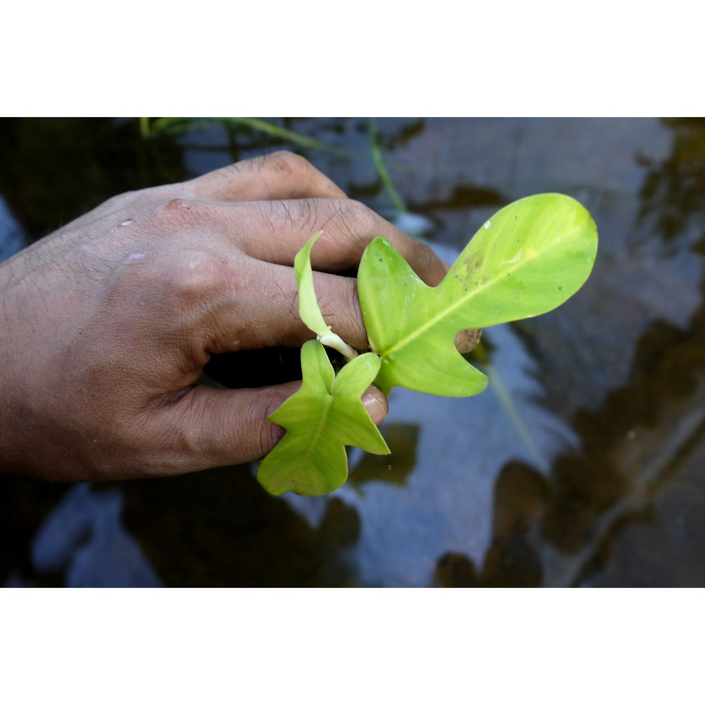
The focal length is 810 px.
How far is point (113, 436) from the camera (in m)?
0.287
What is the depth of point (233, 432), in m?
0.282
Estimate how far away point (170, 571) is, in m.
0.388
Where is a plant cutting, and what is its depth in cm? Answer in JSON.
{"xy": [421, 331], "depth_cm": 26.7}
